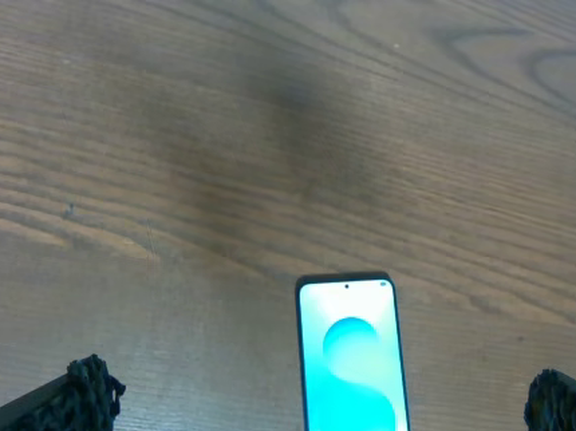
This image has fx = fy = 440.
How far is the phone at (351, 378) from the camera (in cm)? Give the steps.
Actual span ≈ 7.5 cm
Edge pixels: (301, 382), (403, 375)
Span in the image = √((403 - 301)² + (382 - 375)²) = 102 px
Distance from the camera = focal length · actual span / span in the image = 440 · 7.5 / 102 = 32.4 cm
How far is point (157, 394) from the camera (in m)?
0.29
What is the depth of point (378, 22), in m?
0.39
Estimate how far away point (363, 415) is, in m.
0.30
